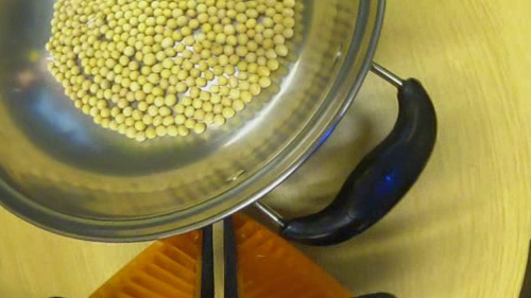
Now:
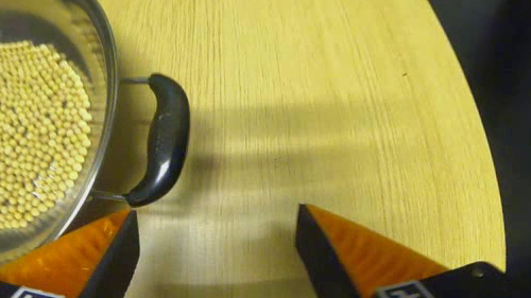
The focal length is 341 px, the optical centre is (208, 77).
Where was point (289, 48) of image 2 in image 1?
out of view
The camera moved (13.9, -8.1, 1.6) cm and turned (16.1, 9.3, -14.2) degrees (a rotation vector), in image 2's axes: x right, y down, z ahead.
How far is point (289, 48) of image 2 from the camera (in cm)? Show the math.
Same point in image 1: out of view, so can't triangulate
Depth ≈ 28.1 cm
